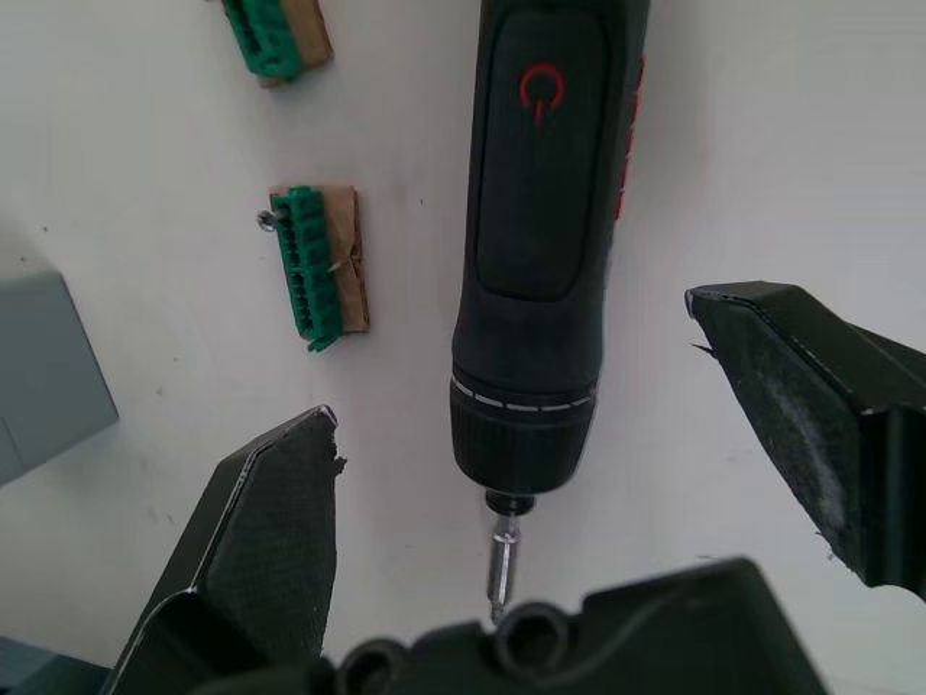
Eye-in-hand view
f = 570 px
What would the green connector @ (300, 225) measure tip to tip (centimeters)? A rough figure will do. 5 cm.
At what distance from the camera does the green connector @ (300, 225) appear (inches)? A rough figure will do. Roughly 6 in from the viewpoint.
